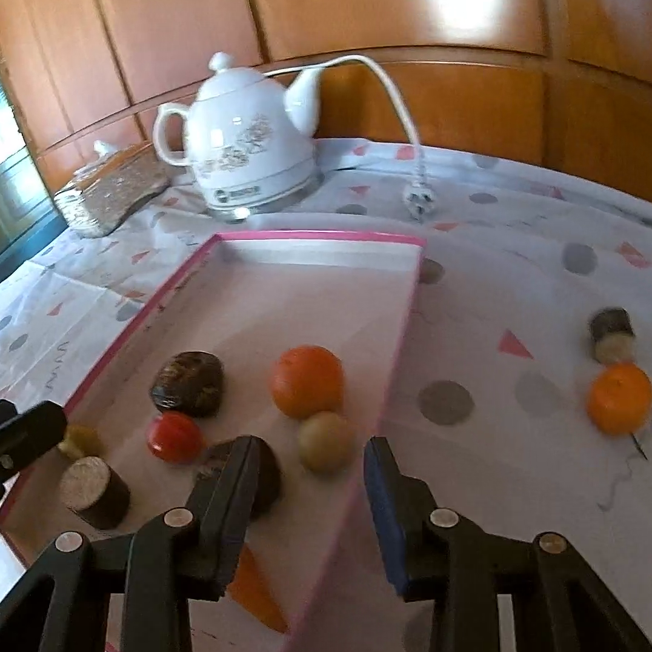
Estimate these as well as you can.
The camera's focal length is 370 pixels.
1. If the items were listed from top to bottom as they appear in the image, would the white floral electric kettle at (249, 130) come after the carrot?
No
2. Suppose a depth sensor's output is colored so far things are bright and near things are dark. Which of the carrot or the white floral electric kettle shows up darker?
The carrot
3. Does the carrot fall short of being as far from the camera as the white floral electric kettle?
Yes
